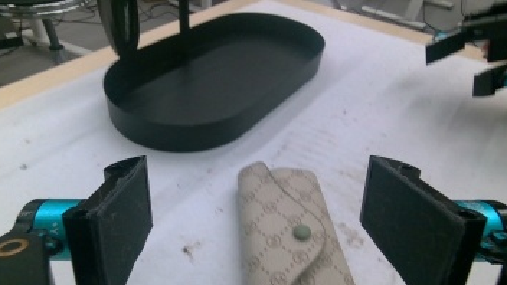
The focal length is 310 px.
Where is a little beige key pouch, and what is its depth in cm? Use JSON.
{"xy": [294, 243], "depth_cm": 18.1}
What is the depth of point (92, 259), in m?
0.07
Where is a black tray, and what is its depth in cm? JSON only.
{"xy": [212, 79], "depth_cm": 36.2}
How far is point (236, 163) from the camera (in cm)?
26.8
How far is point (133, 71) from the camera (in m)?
0.34
